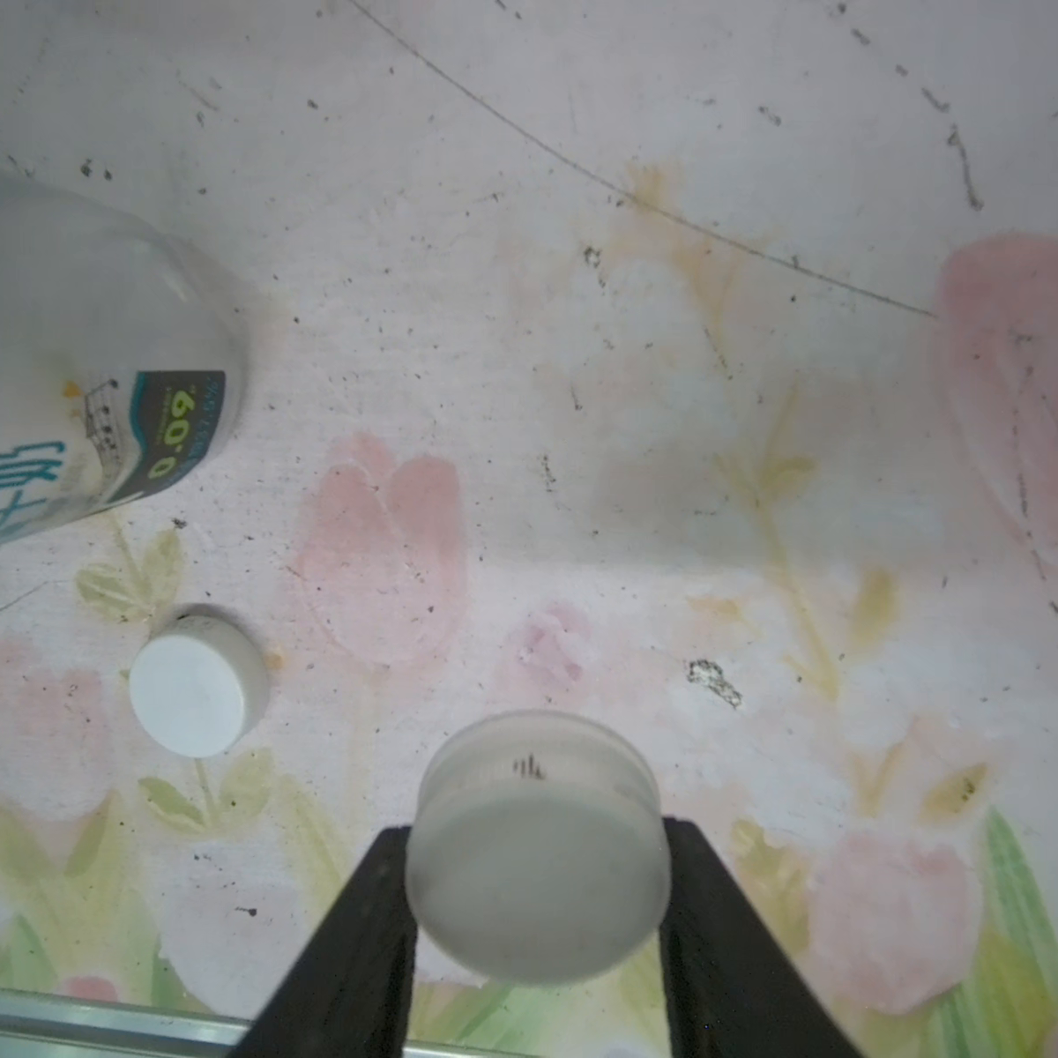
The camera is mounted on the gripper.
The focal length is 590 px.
### Which has the larger depth value, the small white round plastic cap located at 536,853 or the label located at 172,409?
label

### Set the gripper width for the small white round plastic cap located at 536,853: how wide is it? [cm] Leave out the unit.
3.6

